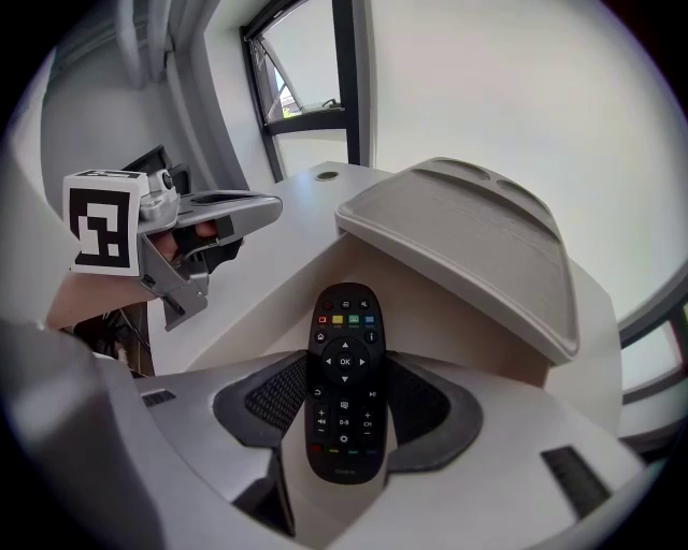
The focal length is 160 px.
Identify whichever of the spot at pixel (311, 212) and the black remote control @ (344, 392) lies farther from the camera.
the spot at pixel (311, 212)
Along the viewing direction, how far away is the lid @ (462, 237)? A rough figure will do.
4 inches
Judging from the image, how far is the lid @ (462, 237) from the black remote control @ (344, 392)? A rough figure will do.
5 inches
